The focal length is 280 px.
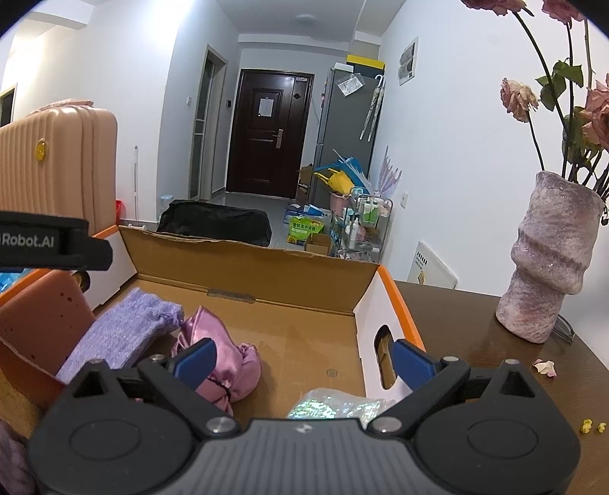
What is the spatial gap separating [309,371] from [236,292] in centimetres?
13.5

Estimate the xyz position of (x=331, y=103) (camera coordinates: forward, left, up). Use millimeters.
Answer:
(2435, -256, 1697)

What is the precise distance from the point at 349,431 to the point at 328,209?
2895 millimetres

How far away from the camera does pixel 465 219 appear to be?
940 mm

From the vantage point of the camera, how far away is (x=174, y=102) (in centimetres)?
218.9

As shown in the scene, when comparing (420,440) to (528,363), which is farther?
(528,363)

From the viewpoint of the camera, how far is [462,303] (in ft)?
1.350

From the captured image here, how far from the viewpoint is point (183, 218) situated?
1125 millimetres

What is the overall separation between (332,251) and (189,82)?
2.393m

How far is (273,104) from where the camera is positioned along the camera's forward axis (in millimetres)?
3954

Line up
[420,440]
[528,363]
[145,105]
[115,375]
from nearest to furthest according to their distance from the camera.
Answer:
[420,440]
[115,375]
[528,363]
[145,105]

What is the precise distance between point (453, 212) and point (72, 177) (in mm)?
1205

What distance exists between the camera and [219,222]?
3.604 ft

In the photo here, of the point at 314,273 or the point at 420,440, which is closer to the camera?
the point at 420,440

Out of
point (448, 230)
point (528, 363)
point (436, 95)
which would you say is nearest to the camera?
point (528, 363)

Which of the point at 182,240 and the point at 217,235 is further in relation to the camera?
the point at 217,235

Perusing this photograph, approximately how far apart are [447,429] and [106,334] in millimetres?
219

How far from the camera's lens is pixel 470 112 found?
2.862 feet

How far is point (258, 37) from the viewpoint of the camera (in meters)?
3.183

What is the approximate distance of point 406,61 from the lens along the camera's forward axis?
1.581 m

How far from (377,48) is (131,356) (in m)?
3.851

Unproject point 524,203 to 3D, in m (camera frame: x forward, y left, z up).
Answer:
(0.605, -0.619, 0.202)

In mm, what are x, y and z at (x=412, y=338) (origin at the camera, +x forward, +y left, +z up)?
(189, -76, -45)
